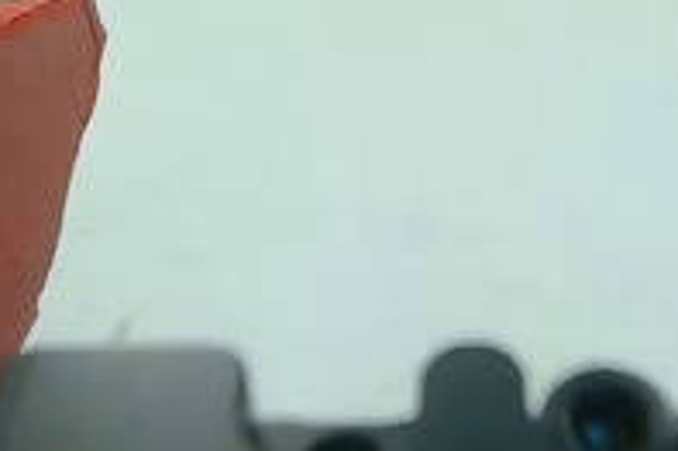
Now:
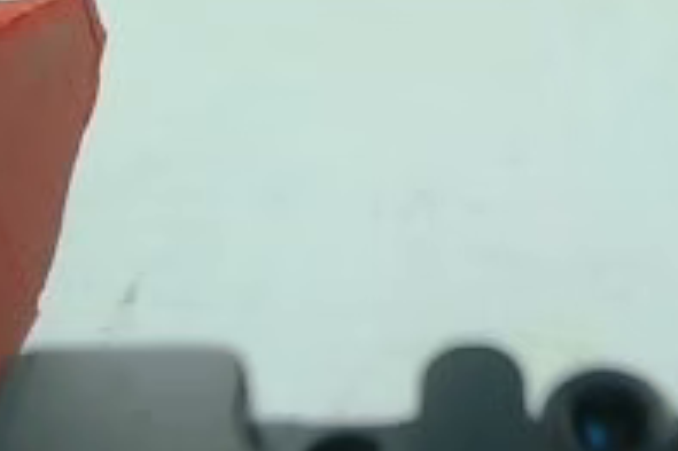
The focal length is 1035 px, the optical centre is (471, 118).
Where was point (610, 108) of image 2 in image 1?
[614, 129]
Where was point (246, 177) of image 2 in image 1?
[242, 205]
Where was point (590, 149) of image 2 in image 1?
[594, 172]
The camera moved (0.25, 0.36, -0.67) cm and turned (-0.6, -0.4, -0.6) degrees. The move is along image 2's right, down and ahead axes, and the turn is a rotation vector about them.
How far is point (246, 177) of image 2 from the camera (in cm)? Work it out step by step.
Match in image 1: (242, 205)
Lens distortion: small
With the camera's turn undone = (242, 205) rotated by (0.6, 0.4, 0.6) degrees = (249, 192)
Parallax in y = 192 - 177 = 15 px
Pixels from centre = 192 - 118 = 74 px
Depth = (focal length · move down - pixels from centre · move ahead) / parallax = (1035 · 0.36 - 74 · (-0.67)) / 15 = (372.6 - (-49.58)) / 15 = 422.18 / 15 = 28.1 cm
